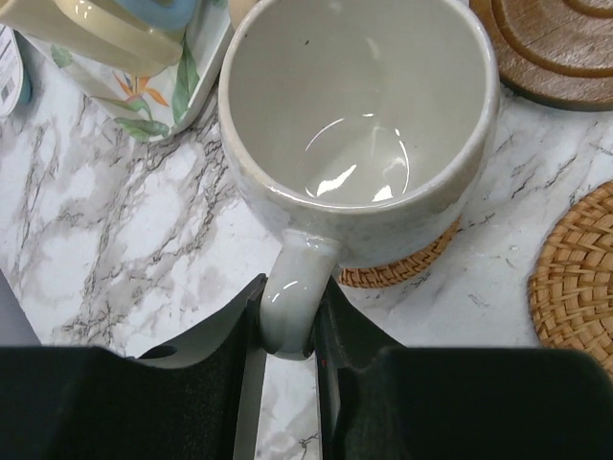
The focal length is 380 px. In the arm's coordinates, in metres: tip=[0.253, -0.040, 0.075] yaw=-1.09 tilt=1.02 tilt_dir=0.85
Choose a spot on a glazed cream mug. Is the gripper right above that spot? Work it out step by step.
Glazed cream mug: pixel (359, 134)
Where the gripper would land: (350, 274)
Gap right in the image ≈ 0.017 m
Gap up in the image ≈ 0.065 m
Image right, in the arm's axes = (cos(yaw), sin(yaw)) = (cos(-1.09), sin(-1.09)) = (0.462, -0.887)
Image up, in the arm's axes = (-sin(yaw), cos(yaw)) = (0.887, 0.462)
Move = gap right × image right + gap up × image up = 0.017 × (0.462, -0.887) + 0.065 × (0.887, 0.462) = (0.066, 0.015) m
Goal = tip + move = (0.253, -0.040) + (0.066, 0.015) = (0.319, -0.025) m
Distance to move = √(0.066² + 0.015²) = 0.068 m
Lined up (within 0.02 m)? 0.068 ≥ 0.02, so no
